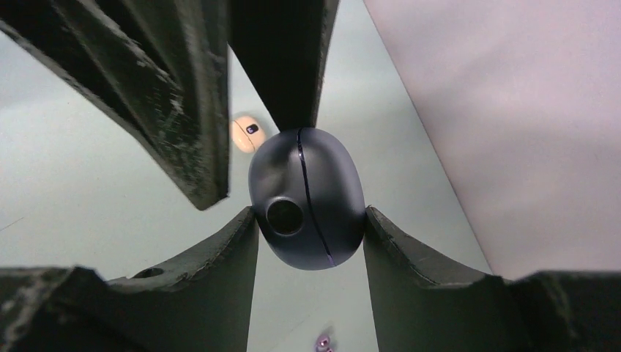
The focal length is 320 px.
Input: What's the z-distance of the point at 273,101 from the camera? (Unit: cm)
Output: 14.1
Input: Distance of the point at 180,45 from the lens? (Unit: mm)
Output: 66
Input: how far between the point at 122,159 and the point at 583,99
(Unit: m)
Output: 0.608
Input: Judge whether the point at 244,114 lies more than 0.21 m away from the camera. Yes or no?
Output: Yes
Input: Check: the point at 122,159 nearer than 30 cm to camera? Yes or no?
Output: No
